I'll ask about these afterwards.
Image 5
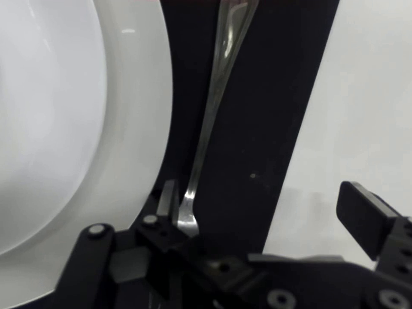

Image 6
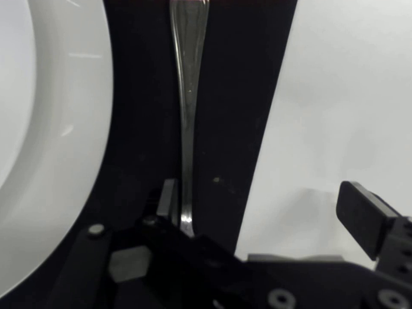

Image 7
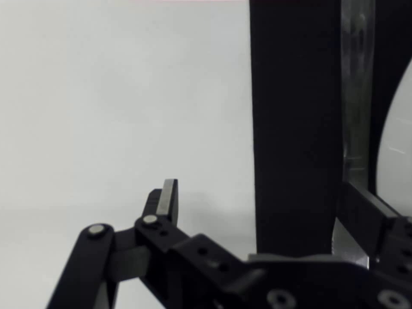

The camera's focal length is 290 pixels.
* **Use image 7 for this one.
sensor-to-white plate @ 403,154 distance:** 5.6 inches
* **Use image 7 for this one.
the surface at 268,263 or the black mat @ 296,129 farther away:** the black mat @ 296,129
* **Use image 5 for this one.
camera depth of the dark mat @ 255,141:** 6.6 inches
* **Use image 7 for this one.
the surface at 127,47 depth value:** 6.7 inches
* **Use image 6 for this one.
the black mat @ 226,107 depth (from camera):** 6.0 inches
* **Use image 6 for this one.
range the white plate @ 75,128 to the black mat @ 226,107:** 2.9 inches
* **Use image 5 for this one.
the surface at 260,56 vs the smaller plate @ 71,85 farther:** the surface at 260,56
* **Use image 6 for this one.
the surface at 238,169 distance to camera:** 6.3 inches
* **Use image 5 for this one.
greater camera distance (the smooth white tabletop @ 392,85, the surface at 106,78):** the smooth white tabletop @ 392,85
